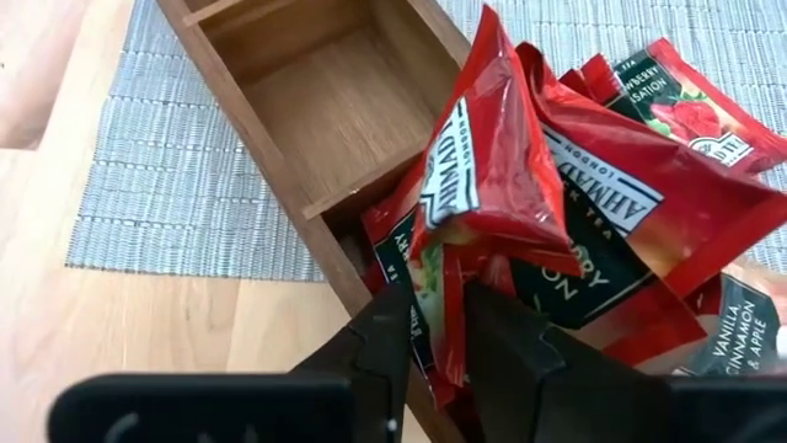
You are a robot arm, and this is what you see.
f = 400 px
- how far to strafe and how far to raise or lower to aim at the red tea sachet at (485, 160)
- right: 0.7 cm; up: 3.9 cm
